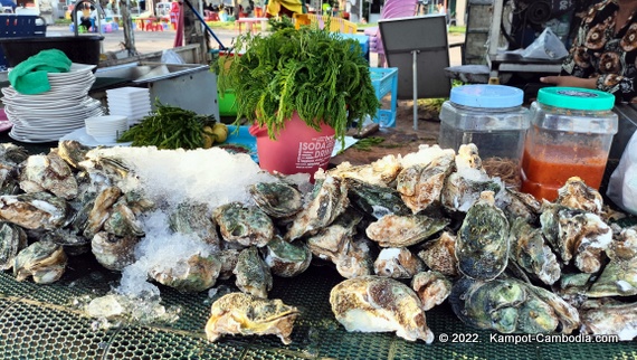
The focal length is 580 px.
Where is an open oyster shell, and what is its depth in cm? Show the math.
Pixel: (380, 308)
Edge pixels: (330, 292), (433, 333)
Size in the image = √((433 − 330)² + (333 − 292)²) = 111 px
True size ≈ 11.9 cm
Depth = focal length × true size ÷ size in the image = 580 × 11.9 ÷ 111 = 62.2 cm
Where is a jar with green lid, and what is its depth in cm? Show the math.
Pixel: (567, 139)
Edge pixels: (535, 197), (593, 91)
Size in the image = √((593 − 535)² + (197 − 91)²) = 121 px
True size ≈ 18.1 cm
Depth = focal length × true size ÷ size in the image = 580 × 18.1 ÷ 121 = 86.8 cm
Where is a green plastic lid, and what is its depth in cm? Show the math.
Pixel: (576, 98)
Edge pixels: (538, 95), (614, 102)
Size in the image = √((614 − 538)² + (102 − 95)²) = 76 px
True size ≈ 10.9 cm
Depth = focal length × true size ÷ size in the image = 580 × 10.9 ÷ 76 = 83.2 cm
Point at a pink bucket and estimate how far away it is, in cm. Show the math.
Pixel: (295, 148)
Edge pixels: (257, 149), (333, 147)
Size in the image = √((333 − 257)² + (149 − 147)²) = 76 px
True size ≈ 11.8 cm
Depth = focal length × true size ÷ size in the image = 580 × 11.8 ÷ 76 = 90.1 cm
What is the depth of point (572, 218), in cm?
65.4
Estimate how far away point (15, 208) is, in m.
0.721
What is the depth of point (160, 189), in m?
0.752
